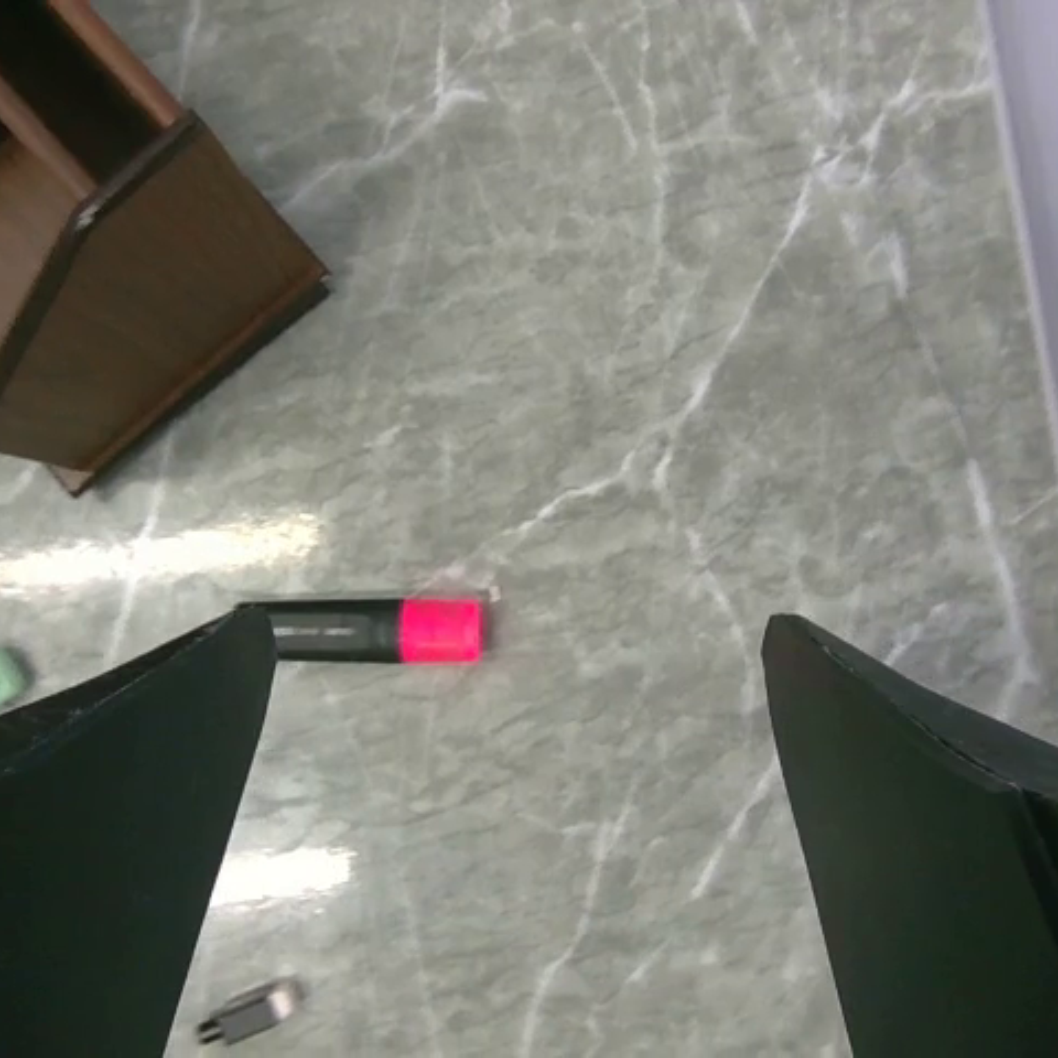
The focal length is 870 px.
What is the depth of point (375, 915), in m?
0.37
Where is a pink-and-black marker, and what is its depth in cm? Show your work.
Location: (318, 629)
Edge pixels: (364, 600), (364, 662)
Size in pixels = 662 - 600 = 62 px
Physical size ~ 2.6 cm
Depth = focal length * physical size / size in pixels = 870 * 2.6 / 62 = 36.5 cm
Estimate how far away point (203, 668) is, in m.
0.12
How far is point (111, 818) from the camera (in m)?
0.10
